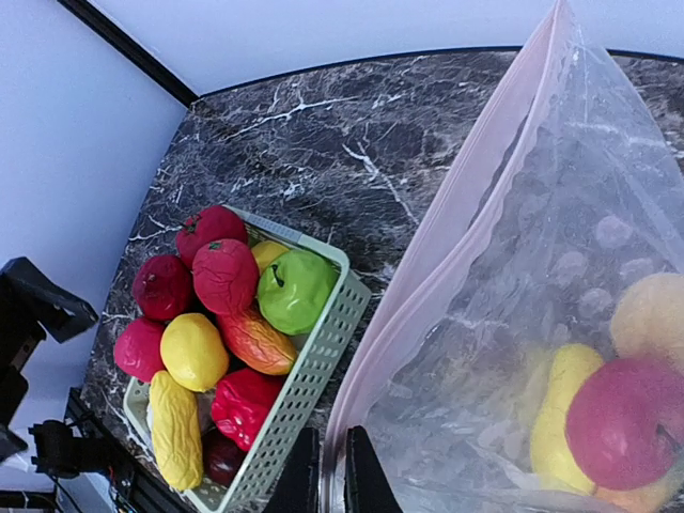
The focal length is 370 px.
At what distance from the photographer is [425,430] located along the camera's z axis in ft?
0.976

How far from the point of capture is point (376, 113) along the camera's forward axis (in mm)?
472

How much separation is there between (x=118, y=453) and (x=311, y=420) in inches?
14.99

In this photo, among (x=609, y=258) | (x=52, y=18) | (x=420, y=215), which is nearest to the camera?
(x=609, y=258)

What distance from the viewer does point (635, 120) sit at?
0.287m

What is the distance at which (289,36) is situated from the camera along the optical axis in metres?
0.543

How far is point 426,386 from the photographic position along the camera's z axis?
12.22 inches

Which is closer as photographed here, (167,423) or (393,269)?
(167,423)

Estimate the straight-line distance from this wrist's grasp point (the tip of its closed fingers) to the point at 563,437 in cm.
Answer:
20.8

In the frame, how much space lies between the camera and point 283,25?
0.522 meters

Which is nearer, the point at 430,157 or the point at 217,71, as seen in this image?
the point at 430,157

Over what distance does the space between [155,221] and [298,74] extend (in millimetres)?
381

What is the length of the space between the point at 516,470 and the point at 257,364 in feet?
0.822

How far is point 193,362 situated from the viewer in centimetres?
30.9

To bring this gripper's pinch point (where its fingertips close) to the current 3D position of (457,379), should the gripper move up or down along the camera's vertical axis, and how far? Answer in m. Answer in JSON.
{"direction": "down", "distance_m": 0.057}

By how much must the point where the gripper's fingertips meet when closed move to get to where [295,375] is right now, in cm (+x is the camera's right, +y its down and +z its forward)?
(-3.1, 4.8, 20.4)

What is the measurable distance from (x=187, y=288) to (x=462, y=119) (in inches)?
14.63

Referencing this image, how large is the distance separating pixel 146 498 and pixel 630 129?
79.8cm

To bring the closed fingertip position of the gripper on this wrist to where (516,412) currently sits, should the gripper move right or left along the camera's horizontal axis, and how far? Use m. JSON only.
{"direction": "right", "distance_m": 0.155}

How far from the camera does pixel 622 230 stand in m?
0.271

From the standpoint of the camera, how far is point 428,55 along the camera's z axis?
1.567ft

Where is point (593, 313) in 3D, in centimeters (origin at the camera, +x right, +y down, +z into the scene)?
(23.0, 4.9, 26.2)

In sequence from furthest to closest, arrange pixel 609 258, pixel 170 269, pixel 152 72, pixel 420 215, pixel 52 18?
pixel 152 72, pixel 52 18, pixel 420 215, pixel 170 269, pixel 609 258

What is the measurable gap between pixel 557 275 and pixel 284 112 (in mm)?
471

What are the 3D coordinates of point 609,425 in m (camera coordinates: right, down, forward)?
(0.178, 0.108, 0.170)

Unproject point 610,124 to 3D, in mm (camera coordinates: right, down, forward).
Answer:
(306, -146, 302)

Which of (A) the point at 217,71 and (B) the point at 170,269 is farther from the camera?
(A) the point at 217,71
